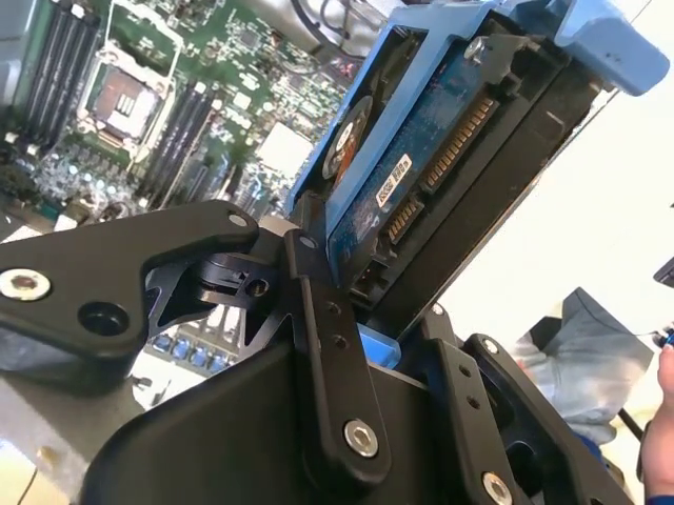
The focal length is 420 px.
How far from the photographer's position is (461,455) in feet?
0.233

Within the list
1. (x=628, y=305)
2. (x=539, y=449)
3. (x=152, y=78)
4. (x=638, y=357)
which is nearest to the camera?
(x=539, y=449)

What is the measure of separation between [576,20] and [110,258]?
0.314 feet

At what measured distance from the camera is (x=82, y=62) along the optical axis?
39.5 cm

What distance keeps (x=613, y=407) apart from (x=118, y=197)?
113.8cm

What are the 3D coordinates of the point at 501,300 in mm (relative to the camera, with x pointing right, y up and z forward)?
(236, -64, 596)

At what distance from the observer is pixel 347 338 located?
82 millimetres

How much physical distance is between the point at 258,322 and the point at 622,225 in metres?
0.590

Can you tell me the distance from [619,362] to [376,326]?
3.635ft

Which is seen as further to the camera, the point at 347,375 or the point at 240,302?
the point at 240,302

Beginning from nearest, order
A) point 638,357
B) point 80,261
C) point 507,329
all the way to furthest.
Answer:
1. point 80,261
2. point 507,329
3. point 638,357

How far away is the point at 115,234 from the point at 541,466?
0.328 ft

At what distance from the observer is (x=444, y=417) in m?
0.080

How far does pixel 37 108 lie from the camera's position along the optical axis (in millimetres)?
416

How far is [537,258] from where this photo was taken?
1.843 feet

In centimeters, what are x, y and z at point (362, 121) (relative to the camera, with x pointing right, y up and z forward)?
(0.9, 5.0, 15.4)

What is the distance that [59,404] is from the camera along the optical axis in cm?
5.8

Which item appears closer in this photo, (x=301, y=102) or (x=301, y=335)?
(x=301, y=335)

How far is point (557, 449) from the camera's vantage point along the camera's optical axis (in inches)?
3.43

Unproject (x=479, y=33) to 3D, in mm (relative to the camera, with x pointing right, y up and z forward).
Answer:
(35, 55, 101)

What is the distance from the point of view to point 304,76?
41.4 cm

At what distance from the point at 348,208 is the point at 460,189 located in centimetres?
4.3

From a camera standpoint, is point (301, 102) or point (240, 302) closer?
point (240, 302)
